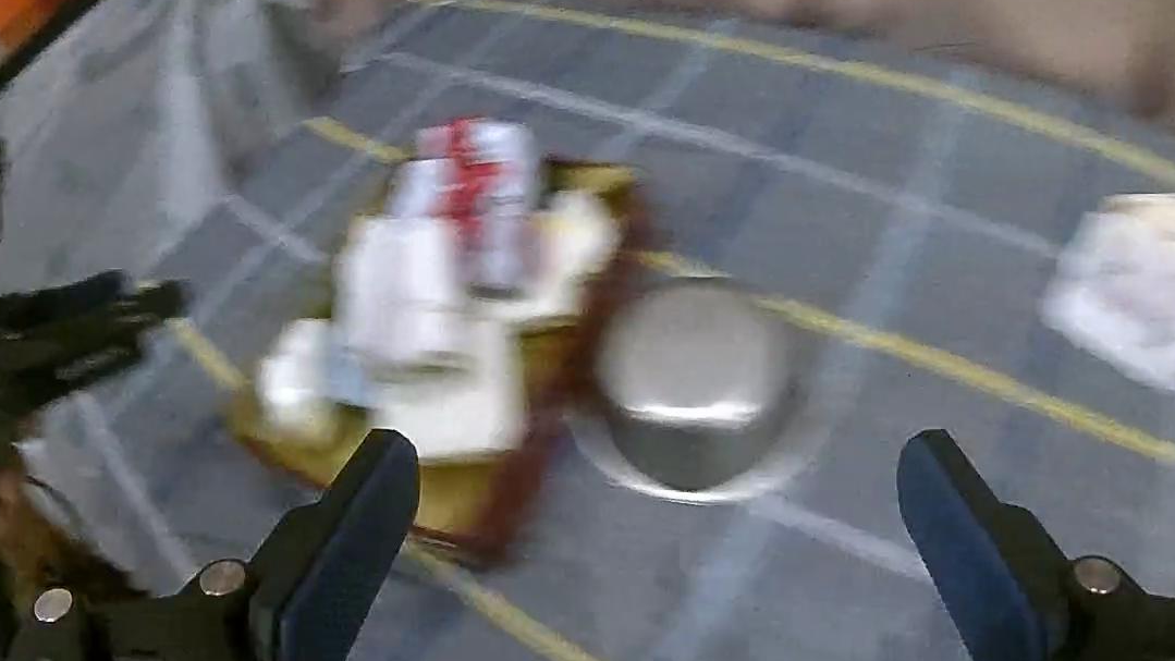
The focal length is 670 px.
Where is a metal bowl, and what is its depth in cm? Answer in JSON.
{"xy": [695, 371], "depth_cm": 30.7}
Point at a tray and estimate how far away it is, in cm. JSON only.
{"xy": [477, 504], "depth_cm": 27.2}
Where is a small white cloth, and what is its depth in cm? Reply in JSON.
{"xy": [1142, 288], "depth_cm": 31.9}
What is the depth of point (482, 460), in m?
0.328
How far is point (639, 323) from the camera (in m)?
0.329
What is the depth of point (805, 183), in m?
0.431
